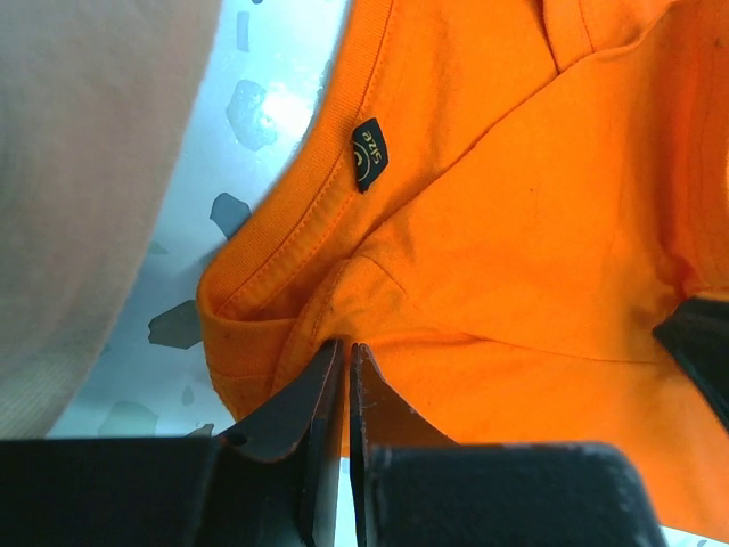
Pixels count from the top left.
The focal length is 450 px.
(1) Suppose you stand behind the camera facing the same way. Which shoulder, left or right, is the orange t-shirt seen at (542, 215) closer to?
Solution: right
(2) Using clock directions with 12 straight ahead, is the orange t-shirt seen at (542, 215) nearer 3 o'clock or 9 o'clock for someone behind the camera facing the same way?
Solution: 3 o'clock
